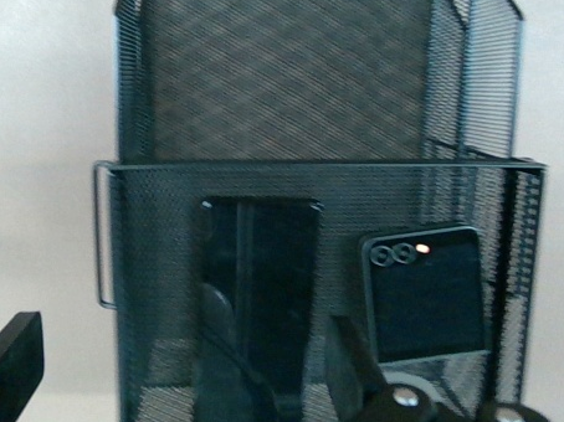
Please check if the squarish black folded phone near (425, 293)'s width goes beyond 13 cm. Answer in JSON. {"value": false}
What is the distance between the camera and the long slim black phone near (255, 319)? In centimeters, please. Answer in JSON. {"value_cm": 29.5}
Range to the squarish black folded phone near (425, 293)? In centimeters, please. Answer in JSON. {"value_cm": 28.8}
